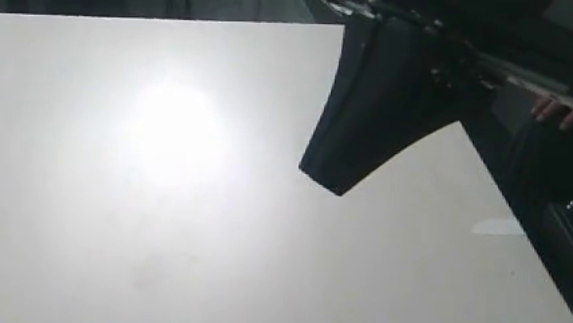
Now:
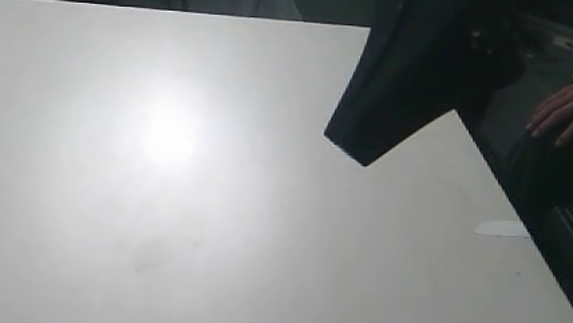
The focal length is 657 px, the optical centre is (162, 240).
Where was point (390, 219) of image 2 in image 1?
[386, 223]
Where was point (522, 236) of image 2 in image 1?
[518, 234]
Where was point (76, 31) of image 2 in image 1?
[76, 46]
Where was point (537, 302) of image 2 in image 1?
[533, 302]
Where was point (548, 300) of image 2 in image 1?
[543, 300]
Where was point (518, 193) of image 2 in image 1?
[515, 191]
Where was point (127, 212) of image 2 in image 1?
[129, 229]
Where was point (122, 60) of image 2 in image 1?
[121, 74]
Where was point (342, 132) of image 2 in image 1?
[316, 164]
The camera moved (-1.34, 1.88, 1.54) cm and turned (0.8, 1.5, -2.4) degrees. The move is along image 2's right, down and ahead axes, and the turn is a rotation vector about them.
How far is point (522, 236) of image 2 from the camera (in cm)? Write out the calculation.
Same point in image 1: (518, 234)
Lens distortion: small
Corrected for the turn = (518, 234) rotated by (-0.8, -1.5, 2.4) degrees = (496, 258)
Disparity in x = 496 - 522 = -26 px
Pixels from centre = 496 - 162 = 334 px
Depth = (focal length · move right - pixels from centre · move ahead) / disparity = (657 · (-1.34) - 334 · 1.54) / (-26) = (-880.38 - 514.36) / (-26) = -1394.74 / (-26) = 53.6 cm
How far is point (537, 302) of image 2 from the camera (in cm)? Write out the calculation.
Same point in image 1: (533, 302)
Lens distortion: small
Corrected for the turn = (533, 302) rotated by (-0.8, -1.5, 2.4) degrees = (508, 325)
Disparity in x = 508 - 537 = -29 px
Pixels from centre = 508 - 162 = 346 px
Depth = (focal length · move right - pixels from centre · move ahead) / disparity = (657 · (-1.34) - 346 · 1.54) / (-29) = (-880.38 - 532.84) / (-29) = -1413.22 / (-29) = 48.7 cm
